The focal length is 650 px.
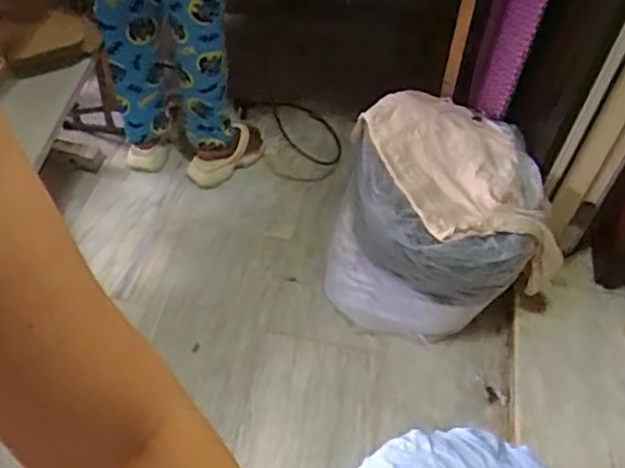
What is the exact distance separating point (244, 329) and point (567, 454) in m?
0.818

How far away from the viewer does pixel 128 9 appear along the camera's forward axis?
1.676 metres

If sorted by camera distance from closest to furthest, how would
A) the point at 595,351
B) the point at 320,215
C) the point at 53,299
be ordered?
the point at 53,299, the point at 595,351, the point at 320,215

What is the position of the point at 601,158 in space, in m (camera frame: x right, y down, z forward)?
(0.680, -0.179, 1.531)

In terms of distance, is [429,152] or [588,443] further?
[429,152]

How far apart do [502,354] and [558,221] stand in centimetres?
36.8

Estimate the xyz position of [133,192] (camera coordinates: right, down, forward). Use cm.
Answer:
(-52.0, -12.1, 188.7)

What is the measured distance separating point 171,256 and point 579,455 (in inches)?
45.23

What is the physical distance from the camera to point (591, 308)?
1.657 meters

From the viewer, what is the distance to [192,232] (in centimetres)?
185.5

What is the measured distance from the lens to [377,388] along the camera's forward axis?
152.7 centimetres

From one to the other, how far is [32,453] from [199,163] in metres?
1.628

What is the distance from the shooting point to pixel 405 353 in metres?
1.578

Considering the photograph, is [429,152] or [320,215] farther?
[320,215]

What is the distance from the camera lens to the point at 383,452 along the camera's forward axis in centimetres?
93.1

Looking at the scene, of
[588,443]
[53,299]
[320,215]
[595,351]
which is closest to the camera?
[53,299]

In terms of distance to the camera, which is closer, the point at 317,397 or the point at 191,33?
the point at 317,397

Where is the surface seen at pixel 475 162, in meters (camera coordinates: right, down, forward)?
(0.382, -0.167, 1.527)

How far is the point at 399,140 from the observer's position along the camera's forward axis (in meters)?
1.501

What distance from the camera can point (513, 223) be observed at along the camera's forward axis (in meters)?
1.447

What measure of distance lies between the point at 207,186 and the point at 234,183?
0.085 m

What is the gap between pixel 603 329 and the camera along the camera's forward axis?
63.74 inches

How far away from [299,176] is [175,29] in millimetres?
565
